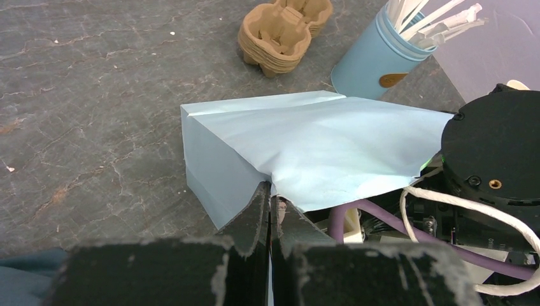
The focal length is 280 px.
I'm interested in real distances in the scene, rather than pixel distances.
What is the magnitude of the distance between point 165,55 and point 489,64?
72.3cm

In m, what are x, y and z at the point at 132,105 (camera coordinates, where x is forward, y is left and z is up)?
(0.377, 0.195, 0.067)

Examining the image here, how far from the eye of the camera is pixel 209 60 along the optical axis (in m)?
0.45

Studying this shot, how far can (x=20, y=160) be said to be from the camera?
30.5 cm

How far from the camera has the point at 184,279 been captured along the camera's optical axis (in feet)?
0.10

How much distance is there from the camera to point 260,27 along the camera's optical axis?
457 mm

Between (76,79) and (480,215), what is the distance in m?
0.45

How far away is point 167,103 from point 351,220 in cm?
31.5

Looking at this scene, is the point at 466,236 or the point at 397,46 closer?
the point at 466,236

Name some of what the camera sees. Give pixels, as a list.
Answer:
- bag (319, 146)

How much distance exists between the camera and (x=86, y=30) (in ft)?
1.30

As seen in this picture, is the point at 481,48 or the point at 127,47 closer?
the point at 127,47

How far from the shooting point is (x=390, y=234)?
20.0 centimetres

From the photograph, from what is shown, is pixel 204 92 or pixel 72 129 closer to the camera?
pixel 72 129

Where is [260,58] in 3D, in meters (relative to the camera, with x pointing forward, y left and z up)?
(0.426, 0.021, 0.147)

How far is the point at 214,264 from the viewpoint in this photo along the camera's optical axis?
0.104ft

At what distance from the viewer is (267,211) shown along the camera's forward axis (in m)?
0.10

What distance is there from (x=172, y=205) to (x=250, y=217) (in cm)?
27.8
